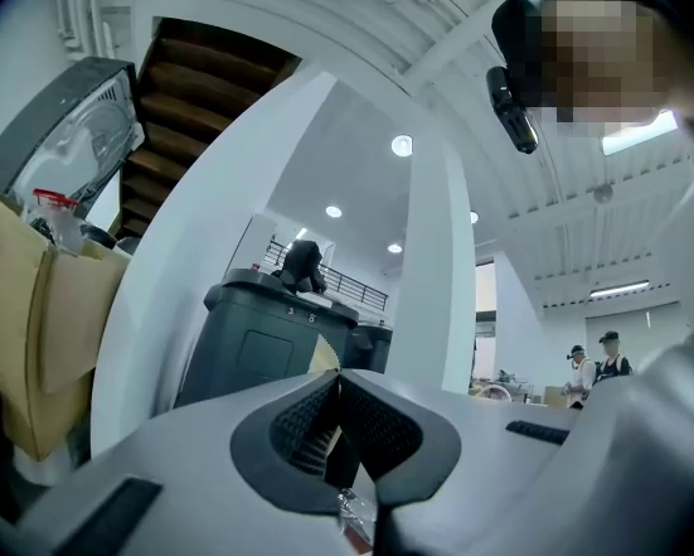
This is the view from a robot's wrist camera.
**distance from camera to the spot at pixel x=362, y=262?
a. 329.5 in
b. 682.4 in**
a

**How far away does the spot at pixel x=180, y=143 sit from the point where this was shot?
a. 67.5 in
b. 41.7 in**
b

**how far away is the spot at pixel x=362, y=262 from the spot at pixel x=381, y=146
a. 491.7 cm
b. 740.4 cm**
a

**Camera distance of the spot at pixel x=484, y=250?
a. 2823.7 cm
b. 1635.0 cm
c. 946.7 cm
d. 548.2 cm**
d

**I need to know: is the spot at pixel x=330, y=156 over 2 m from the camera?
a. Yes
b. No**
a

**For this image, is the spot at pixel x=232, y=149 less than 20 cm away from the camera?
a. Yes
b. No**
b

